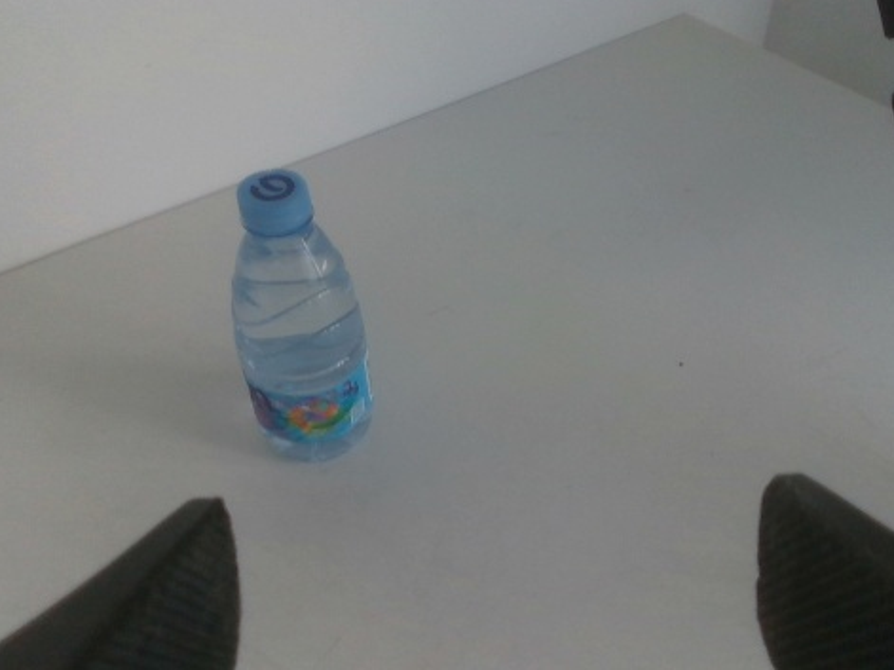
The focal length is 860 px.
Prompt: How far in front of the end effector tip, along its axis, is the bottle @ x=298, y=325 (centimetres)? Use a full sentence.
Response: Looking down the gripper's axis, the fingertips are behind the bottle @ x=298, y=325 by 28.8 centimetres.

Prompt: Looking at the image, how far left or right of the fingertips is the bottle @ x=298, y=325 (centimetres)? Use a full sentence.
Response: The arm's lateral step to align the jaws with the bottle @ x=298, y=325 is 9.1 centimetres to the left.

